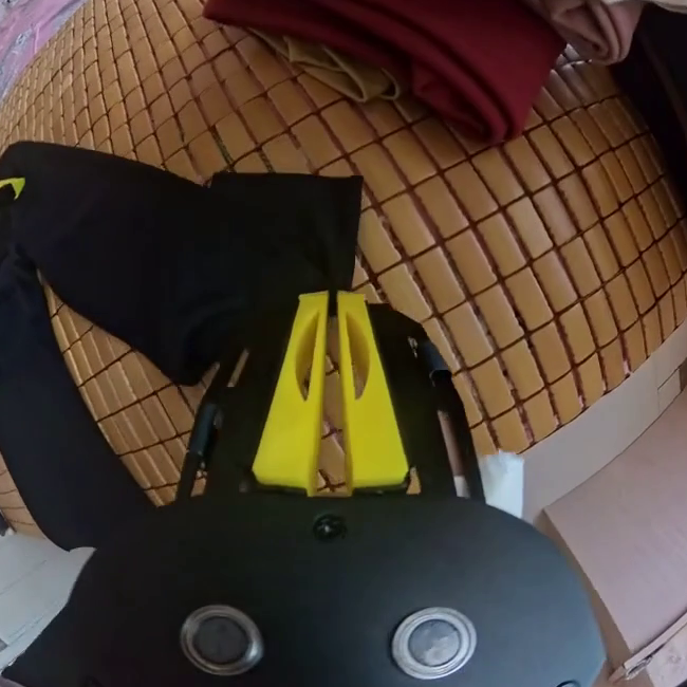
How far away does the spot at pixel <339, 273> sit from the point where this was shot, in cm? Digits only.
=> 26.0
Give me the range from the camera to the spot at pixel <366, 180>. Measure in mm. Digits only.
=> 246
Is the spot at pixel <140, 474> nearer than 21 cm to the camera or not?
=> No
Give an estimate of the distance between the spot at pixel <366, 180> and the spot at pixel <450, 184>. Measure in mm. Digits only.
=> 80
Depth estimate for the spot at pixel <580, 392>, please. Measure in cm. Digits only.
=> 25.9
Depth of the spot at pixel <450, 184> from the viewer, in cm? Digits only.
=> 23.9
